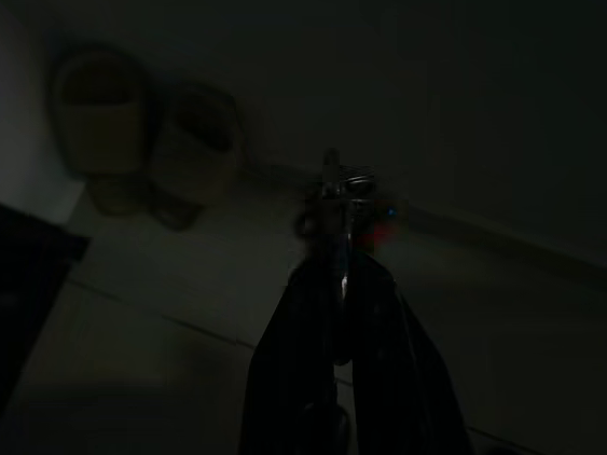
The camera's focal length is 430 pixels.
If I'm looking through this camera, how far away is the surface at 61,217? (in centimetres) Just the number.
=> 67
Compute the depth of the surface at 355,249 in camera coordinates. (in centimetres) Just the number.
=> 10
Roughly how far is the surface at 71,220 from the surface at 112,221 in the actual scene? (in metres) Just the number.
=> 0.07
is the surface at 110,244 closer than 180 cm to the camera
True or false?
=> True.
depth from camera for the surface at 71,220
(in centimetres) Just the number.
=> 70
